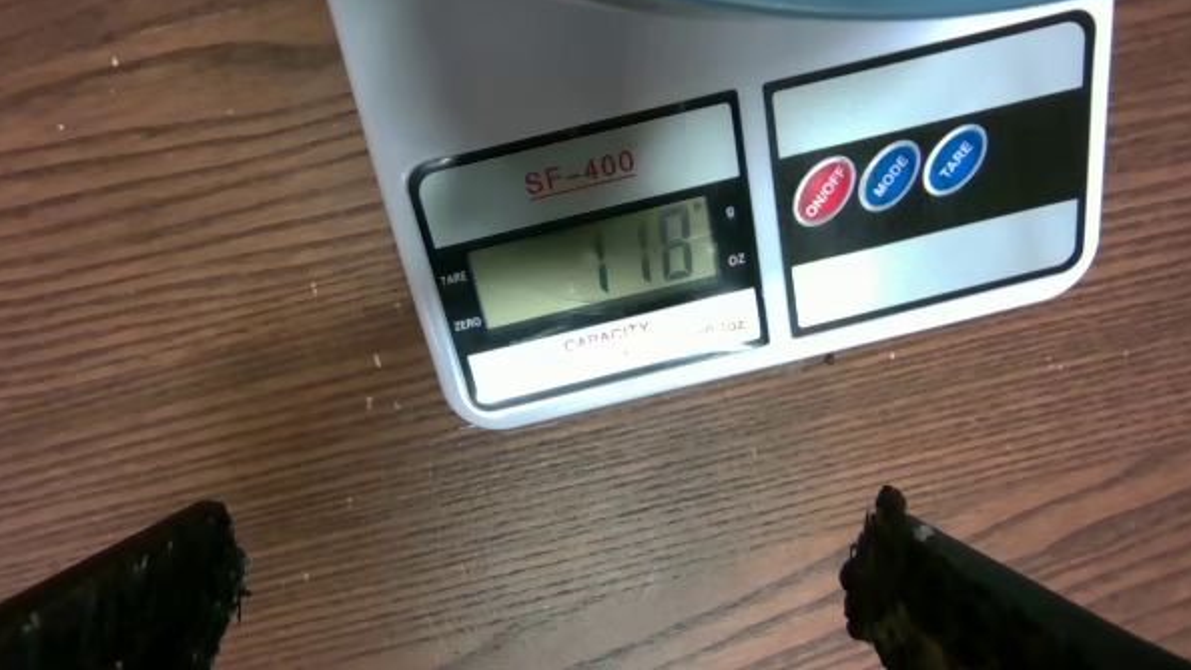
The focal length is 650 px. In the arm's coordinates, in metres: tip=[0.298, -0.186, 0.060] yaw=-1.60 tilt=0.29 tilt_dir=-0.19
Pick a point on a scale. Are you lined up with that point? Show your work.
Scale: pixel (710, 197)
Spot straight below the gripper: (543, 419)
Gap right in the image ≈ 0.034 m
Gap up in the image ≈ 0.051 m
Image right, in the arm's axes = (cos(yaw), sin(yaw)) = (cos(-1.60), sin(-1.60)) = (-0.029, -1.000)
Image up, in the arm's axes = (-sin(yaw), cos(yaw)) = (1.000, -0.029)
Move = gap right × image right + gap up × image up = 0.034 × (-0.029, -1.000) + 0.051 × (1.000, -0.029) = (0.050, -0.035) m
Goal = tip + move = (0.298, -0.186) + (0.050, -0.035) = (0.348, -0.221) m
Distance to move = √(0.050² + (-0.035)²) = 0.061 m
Lined up (within 0.02 m)? 0.061 ≥ 0.02, so no
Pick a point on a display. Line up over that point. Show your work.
Display: pixel (630, 255)
Spot straight below the gripper: (543, 419)
Gap right in the image ≈ 0.018 m
Gap up in the image ≈ 0.039 m
Image right, in the arm's axes = (cos(yaw), sin(yaw)) = (cos(-1.60), sin(-1.60)) = (-0.029, -1.000)
Image up, in the arm's axes = (-sin(yaw), cos(yaw)) = (1.000, -0.029)
Move = gap right × image right + gap up × image up = 0.018 × (-0.029, -1.000) + 0.039 × (1.000, -0.029) = (0.038, -0.019) m
Goal = tip + move = (0.298, -0.186) + (0.038, -0.019) = (0.336, -0.205) m
Distance to move = √(0.038² + (-0.019)²) = 0.042 m
Lined up already (within 0.02 m)? 0.042 ≥ 0.02, so no
